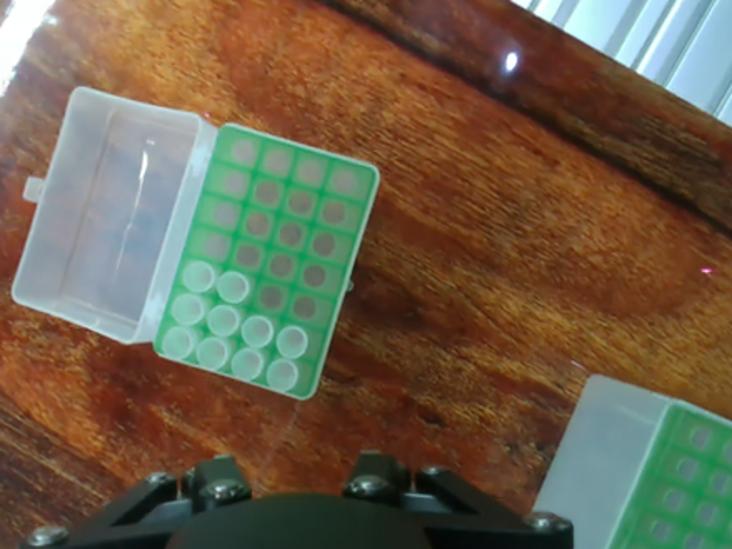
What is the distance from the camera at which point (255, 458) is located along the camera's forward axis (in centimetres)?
51.5

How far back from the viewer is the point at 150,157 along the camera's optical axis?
45.6 cm

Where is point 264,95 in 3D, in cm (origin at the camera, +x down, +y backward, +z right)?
(-12.2, -51.0, -7.0)

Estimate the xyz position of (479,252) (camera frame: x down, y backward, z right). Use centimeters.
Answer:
(-1.5, -52.0, 7.7)

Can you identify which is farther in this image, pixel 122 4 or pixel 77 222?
pixel 122 4

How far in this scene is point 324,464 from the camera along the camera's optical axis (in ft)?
1.696

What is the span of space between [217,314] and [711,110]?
369mm

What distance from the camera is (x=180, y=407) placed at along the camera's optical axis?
511mm

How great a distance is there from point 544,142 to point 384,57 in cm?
12.3

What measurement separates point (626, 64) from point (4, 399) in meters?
0.482

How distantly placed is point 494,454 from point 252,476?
16.5 centimetres

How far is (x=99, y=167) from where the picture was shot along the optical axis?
17.71 inches

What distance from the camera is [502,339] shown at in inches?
20.56

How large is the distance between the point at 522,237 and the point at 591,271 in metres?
0.051

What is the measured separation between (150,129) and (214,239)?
0.095m

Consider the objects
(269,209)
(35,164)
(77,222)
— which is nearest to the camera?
(269,209)

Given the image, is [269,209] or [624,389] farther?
[624,389]

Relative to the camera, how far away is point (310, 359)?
1.240 ft

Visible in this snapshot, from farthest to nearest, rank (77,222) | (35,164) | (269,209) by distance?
(35,164), (77,222), (269,209)

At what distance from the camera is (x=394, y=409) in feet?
1.703

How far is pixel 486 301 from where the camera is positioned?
52.1 cm

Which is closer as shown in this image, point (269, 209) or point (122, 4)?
point (269, 209)

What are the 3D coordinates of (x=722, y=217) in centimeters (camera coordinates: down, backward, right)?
(-3.8, -52.8, 23.9)
